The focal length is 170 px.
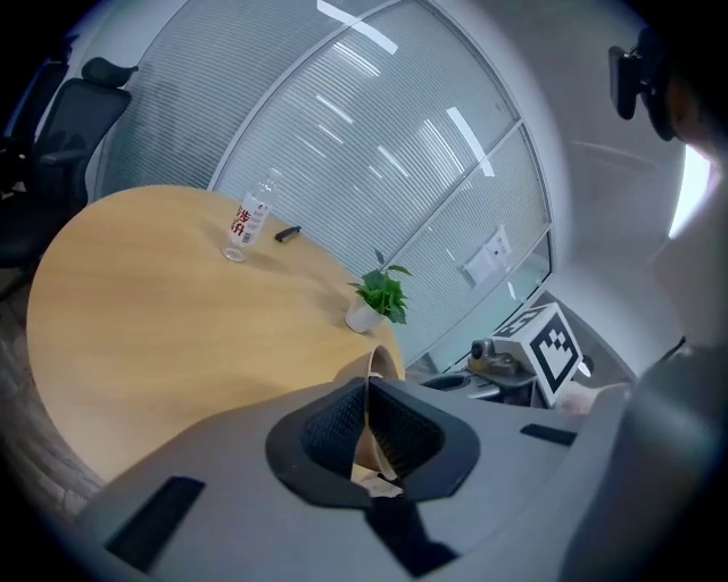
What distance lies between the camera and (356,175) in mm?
769

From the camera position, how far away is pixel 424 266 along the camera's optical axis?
3.433ft

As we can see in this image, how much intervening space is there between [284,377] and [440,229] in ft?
3.43

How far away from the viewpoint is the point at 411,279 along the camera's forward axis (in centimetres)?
107.8

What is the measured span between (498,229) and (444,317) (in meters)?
0.76

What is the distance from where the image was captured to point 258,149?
2.019ft

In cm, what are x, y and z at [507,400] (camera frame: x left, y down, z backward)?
(-11.7, 8.9, -10.1)

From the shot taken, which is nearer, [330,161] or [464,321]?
[330,161]

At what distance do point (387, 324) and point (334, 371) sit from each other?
0.38 metres

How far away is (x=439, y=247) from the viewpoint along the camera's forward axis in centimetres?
99.5

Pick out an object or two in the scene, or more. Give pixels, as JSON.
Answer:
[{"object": "bowl", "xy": [381, 362]}]

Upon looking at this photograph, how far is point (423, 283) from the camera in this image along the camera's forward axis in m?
1.10

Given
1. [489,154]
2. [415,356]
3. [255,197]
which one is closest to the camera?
[255,197]

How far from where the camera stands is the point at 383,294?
0.42 meters

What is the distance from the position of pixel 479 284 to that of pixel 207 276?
147.1 cm

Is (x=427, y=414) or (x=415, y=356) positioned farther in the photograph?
(x=415, y=356)

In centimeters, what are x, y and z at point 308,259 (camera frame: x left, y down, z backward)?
(21.1, -12.1, -63.5)

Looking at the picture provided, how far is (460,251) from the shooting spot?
1.02 m
